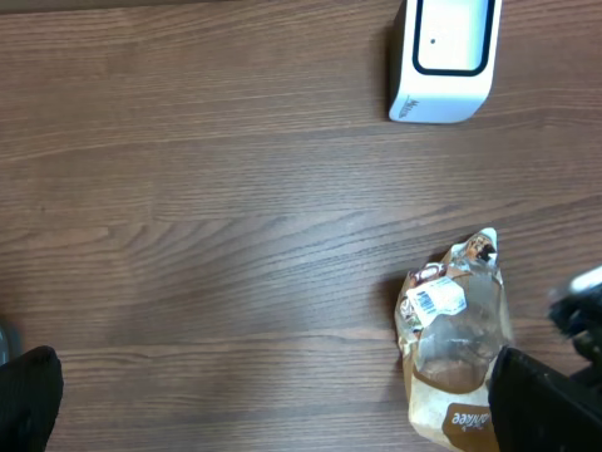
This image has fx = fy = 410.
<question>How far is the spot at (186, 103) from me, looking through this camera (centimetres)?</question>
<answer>44.0 cm</answer>
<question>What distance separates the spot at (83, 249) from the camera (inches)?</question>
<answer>16.0 in</answer>
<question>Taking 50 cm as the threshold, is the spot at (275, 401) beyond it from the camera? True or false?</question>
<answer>false</answer>
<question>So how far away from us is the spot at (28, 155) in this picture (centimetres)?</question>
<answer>41.7 cm</answer>
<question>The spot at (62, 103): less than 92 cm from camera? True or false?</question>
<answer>true</answer>
